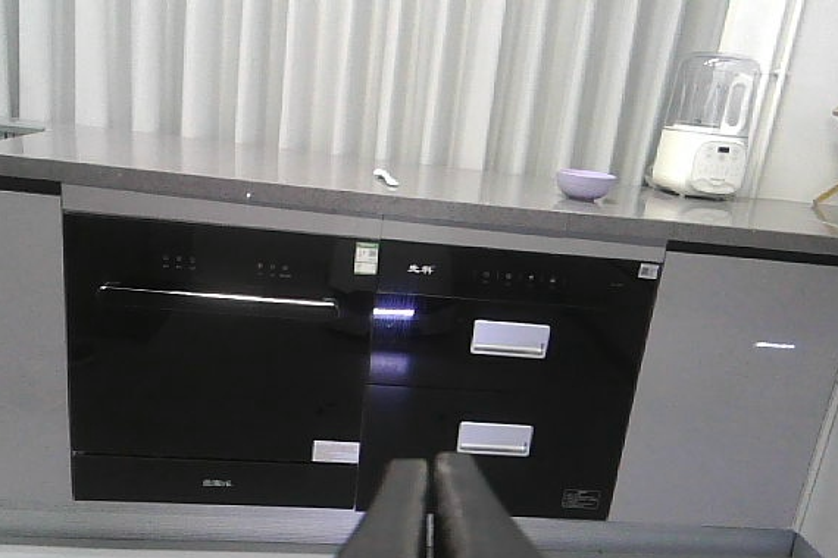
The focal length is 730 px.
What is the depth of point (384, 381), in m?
1.511
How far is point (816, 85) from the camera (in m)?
2.013
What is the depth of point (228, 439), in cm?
151.1
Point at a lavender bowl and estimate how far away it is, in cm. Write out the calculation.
Pixel: (585, 182)
Endpoints: (558, 183), (612, 189)
Span in the image = √((612 - 558)² + (189 - 183)²) = 54 px
Actual span ≈ 11.6 cm
Distance from the camera = focal length × actual span / span in the image = 730 × 11.6 / 54 = 156.8 cm
